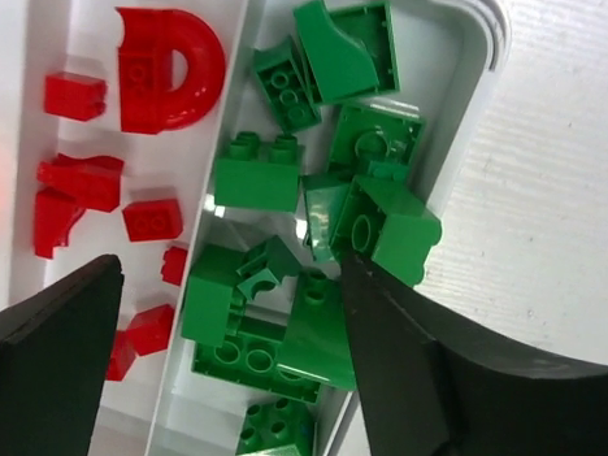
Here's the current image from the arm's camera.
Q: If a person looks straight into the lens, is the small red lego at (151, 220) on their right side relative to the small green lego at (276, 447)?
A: yes
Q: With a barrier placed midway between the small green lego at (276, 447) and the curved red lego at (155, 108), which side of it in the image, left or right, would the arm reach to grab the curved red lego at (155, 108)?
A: left
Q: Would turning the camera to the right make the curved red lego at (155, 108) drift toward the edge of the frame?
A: yes
